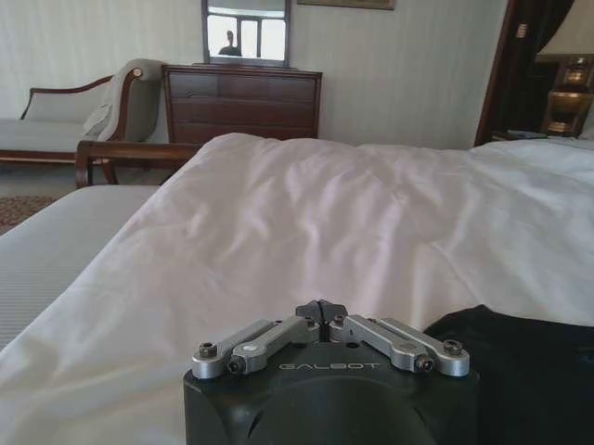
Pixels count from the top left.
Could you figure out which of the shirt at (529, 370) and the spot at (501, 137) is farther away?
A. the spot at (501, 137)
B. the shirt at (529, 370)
A.
